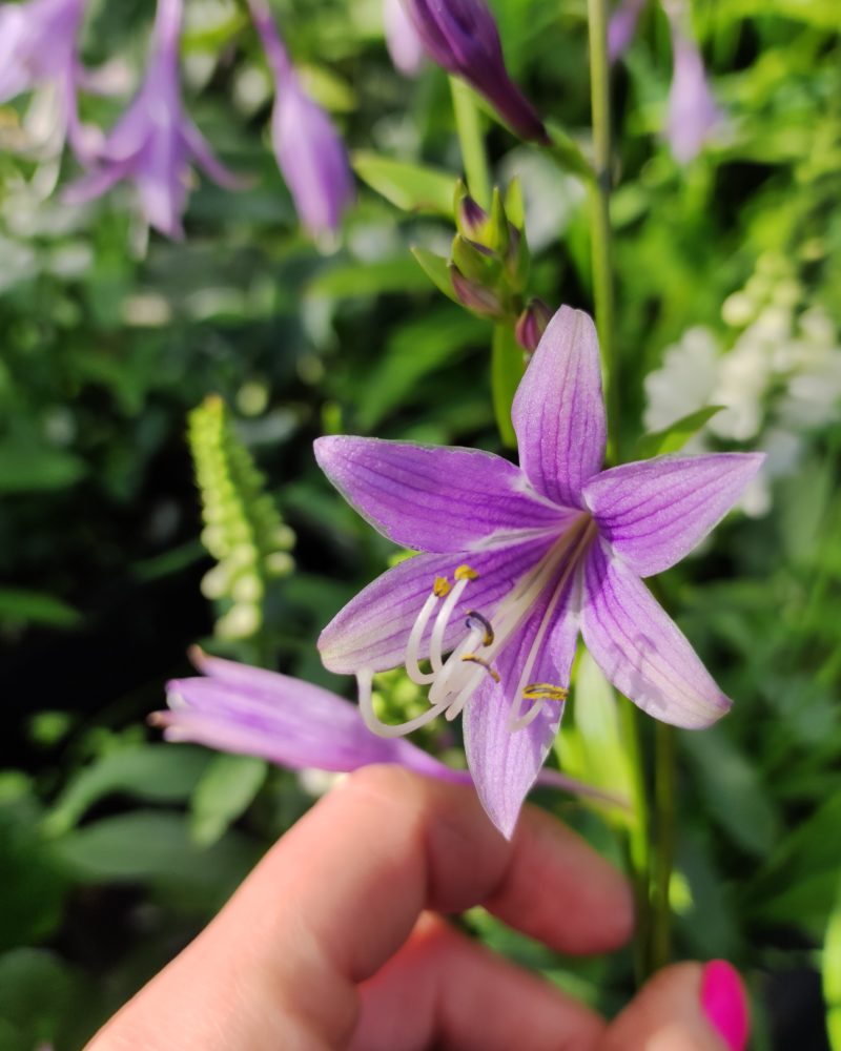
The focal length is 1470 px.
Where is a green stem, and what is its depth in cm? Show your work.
Pixel: (663, 844)
Opposite edges: (657, 968), (665, 724)
Size in pixels = √((665 − 657)² + (968 − 724)²) = 244 px
Real size ≈ 3.8 cm
Distance = focal length × real size / size in pixels = 1470 × 3.8 / 244 = 22.9 cm
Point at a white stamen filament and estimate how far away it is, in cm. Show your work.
Pixel: (480, 642)
Opposite edges: (375, 733), (594, 533)
Size in pixels = √((594 − 375)² + (733 − 533)²) = 297 px
Real size ≈ 3.9 cm
Distance = focal length × real size / size in pixels = 1470 × 3.9 / 297 = 19.3 cm
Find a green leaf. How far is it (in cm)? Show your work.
Pixel: (158, 857)
Opposite edges: (57, 842), (250, 867)
Size in pixels = √((250 − 57)² + (867 − 842)²) = 195 px
Real size ≈ 4.1 cm
Distance = focal length × real size / size in pixels = 1470 × 4.1 / 195 = 30.9 cm
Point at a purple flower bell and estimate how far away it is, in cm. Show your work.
Pixel: (526, 572)
Opposite edges: (408, 732), (597, 341)
Size in pixels = √((597 − 408)² + (732 − 341)²) = 434 px
Real size ≈ 5.7 cm
Distance = focal length × real size / size in pixels = 1470 × 5.7 / 434 = 19.3 cm
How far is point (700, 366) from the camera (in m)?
0.293
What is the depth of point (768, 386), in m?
0.297
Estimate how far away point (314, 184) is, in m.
0.335
